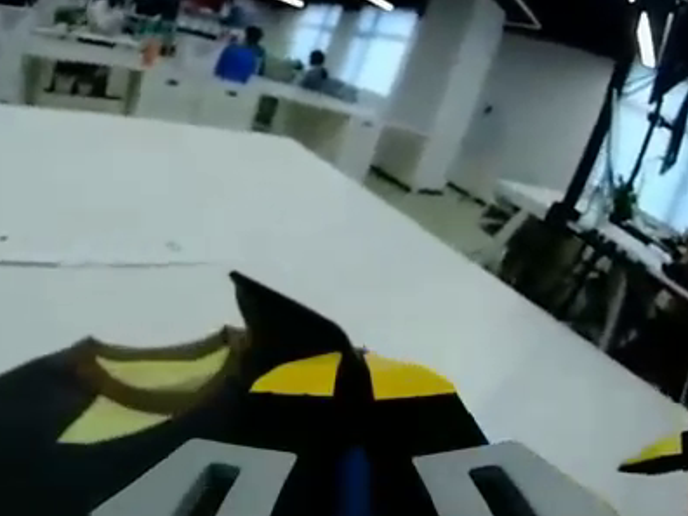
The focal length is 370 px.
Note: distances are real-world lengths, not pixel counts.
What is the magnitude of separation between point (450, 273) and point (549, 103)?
4.409 metres

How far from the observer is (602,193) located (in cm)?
61.3

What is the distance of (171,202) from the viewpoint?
45.6 centimetres

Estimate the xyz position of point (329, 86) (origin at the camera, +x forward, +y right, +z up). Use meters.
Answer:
(3.934, -0.178, 1.975)

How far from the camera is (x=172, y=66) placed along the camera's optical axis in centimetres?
185.5

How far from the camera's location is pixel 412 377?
3.82 inches

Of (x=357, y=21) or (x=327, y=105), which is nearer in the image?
(x=327, y=105)

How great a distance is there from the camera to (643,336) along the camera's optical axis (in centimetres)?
138.5

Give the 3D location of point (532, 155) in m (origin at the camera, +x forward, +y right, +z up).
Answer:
(4.001, 2.334, 1.197)

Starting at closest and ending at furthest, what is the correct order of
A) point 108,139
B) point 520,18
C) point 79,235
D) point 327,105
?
point 79,235
point 108,139
point 327,105
point 520,18

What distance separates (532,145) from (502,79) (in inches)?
39.78

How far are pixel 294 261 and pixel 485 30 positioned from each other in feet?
14.633

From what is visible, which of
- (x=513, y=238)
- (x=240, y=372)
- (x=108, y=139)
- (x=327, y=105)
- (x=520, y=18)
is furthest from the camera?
(x=520, y=18)

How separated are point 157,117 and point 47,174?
1.780 m

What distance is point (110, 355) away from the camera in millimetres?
223

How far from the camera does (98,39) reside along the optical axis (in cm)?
331.1

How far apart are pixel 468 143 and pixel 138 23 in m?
5.138

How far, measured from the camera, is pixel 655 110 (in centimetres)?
110.4

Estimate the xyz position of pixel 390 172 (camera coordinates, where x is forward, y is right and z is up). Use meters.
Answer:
(4.217, 0.541, 0.991)

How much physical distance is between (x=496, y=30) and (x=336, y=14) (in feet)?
9.367

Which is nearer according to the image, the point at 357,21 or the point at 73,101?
the point at 73,101

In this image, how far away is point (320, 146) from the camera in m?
2.971

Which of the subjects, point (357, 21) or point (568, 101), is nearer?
point (568, 101)
